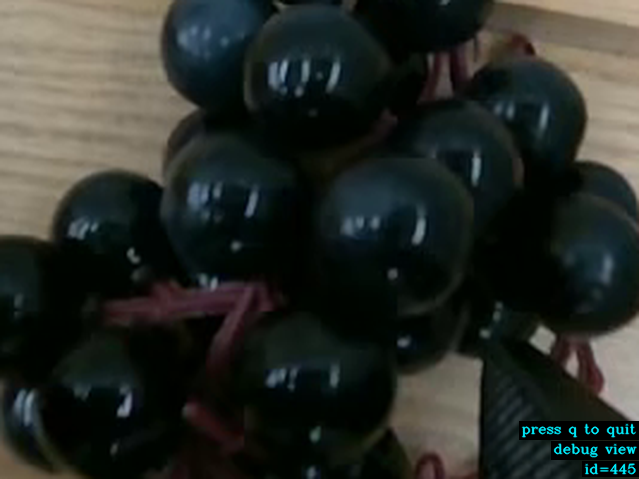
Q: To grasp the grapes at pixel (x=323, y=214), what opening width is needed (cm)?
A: around 2.0 centimeters
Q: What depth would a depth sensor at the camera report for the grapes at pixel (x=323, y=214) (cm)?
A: around 11.5 centimeters
